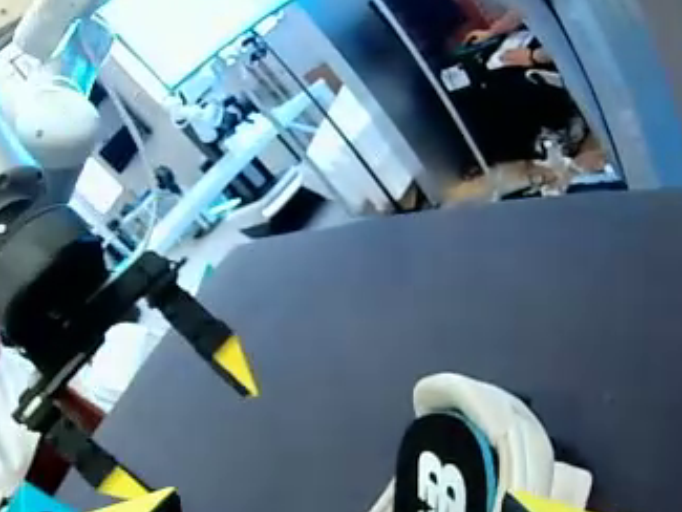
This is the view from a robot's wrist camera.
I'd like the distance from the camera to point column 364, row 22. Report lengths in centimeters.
175.8 centimeters.
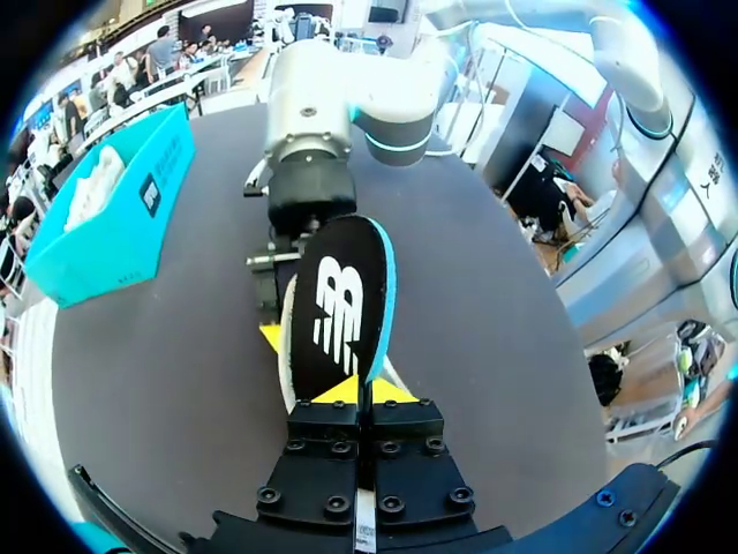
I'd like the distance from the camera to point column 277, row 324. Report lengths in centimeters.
20.6 centimeters.
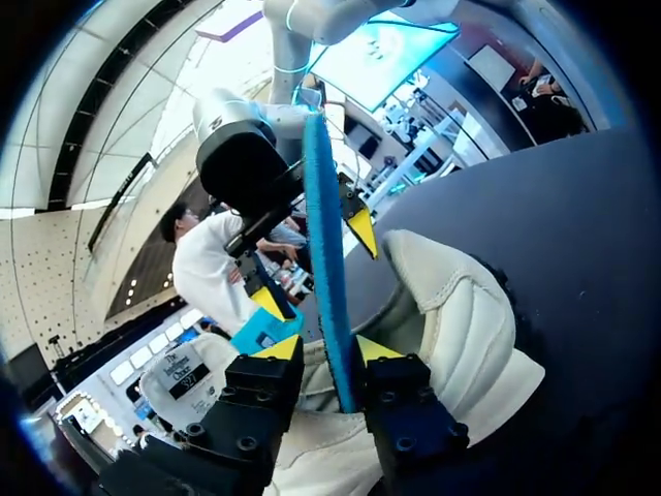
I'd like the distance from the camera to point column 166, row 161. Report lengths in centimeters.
401.4 centimeters.
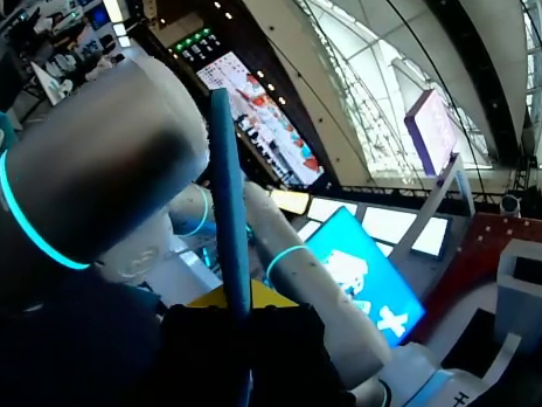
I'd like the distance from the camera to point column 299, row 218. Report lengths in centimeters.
555.6 centimeters.
